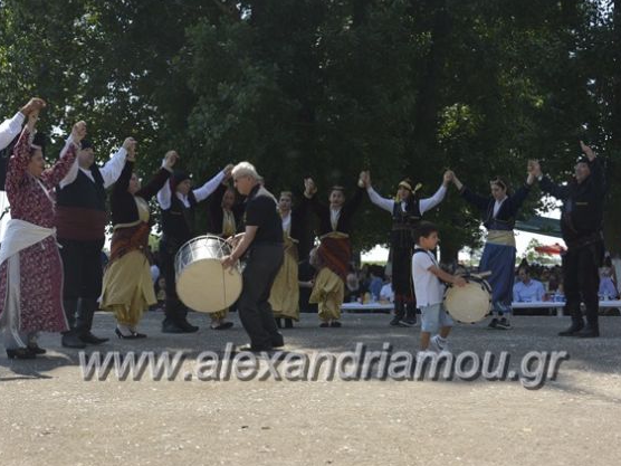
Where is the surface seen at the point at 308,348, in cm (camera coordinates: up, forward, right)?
(-112, 1002, -2)

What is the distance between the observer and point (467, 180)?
24.0 m

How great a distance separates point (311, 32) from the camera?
20.3 metres

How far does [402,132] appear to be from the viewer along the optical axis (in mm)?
22840

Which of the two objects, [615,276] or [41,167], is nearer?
[41,167]

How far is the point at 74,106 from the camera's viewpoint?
23.5 metres

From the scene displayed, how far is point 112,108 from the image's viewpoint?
22772mm

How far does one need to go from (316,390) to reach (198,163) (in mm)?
12216

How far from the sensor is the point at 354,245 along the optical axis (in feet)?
103

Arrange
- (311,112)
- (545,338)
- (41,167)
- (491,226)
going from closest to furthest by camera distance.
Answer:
(41,167) → (545,338) → (491,226) → (311,112)

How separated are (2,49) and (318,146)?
7662 millimetres

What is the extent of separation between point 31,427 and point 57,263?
10.5 ft

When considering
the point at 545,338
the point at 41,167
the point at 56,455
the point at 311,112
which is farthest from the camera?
the point at 311,112

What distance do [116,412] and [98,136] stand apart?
59.8 ft

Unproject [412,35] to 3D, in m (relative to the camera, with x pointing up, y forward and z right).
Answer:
(4.20, 21.90, 2.17)

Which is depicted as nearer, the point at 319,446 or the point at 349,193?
the point at 319,446

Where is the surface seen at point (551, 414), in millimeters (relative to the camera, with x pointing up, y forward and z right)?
(-1142, 6521, 1520)

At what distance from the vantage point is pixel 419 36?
73.1ft

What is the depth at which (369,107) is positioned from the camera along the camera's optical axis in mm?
19997

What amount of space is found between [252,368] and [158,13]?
45.8 ft

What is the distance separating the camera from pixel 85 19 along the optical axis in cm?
2327

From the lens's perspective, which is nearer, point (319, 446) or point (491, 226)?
point (319, 446)

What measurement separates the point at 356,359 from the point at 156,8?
13654 mm
